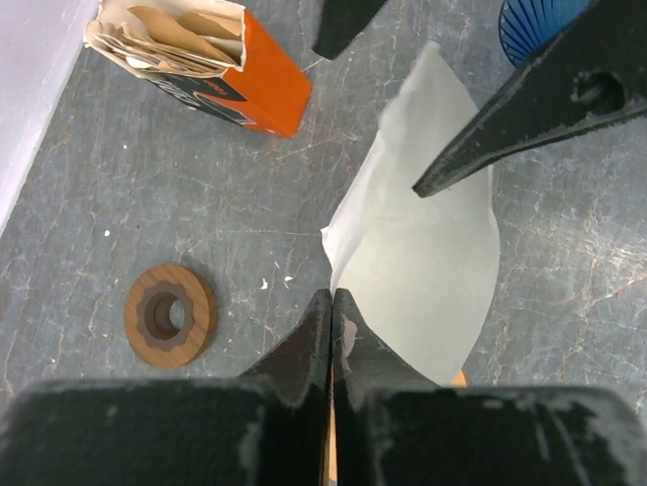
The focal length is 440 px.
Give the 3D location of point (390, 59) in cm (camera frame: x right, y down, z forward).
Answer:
(6.2, -16.8, 39.9)

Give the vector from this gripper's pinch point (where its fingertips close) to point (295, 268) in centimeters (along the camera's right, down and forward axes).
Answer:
(-2.9, 0.5, 26.2)

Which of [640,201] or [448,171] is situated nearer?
[448,171]

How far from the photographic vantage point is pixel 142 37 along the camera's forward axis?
0.354 metres

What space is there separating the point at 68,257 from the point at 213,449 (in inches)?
21.81

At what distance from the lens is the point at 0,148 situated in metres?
0.533

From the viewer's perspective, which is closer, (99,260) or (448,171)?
(448,171)

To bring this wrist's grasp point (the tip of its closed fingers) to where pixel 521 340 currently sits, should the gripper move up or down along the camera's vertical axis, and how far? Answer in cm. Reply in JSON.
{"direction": "down", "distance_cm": 5.8}

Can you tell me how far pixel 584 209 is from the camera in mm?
333

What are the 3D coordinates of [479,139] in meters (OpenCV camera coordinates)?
(0.037, -0.025, 0.103)

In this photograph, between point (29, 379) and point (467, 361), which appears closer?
point (467, 361)

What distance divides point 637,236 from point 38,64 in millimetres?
647

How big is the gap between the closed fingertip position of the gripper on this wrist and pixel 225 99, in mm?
252

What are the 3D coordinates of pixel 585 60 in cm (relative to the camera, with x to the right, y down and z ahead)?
(4.3, -3.0, 6.9)

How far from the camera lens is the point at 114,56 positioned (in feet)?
1.099

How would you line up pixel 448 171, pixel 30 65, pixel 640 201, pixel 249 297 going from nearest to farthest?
pixel 448 171 < pixel 640 201 < pixel 249 297 < pixel 30 65

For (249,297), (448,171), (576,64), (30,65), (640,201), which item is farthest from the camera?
(30,65)

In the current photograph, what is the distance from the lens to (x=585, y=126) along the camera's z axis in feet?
0.256

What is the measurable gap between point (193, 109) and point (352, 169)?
0.627 ft

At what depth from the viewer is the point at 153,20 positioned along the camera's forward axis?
34.5 centimetres

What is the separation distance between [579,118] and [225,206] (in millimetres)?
393

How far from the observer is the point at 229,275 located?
434 millimetres

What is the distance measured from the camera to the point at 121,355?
0.468 metres

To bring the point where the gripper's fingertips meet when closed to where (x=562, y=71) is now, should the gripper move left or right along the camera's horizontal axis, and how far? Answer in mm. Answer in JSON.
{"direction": "right", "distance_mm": 38}

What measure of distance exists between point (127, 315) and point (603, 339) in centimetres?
42.0

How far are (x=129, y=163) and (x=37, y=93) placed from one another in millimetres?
170

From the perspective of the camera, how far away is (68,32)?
53.6cm
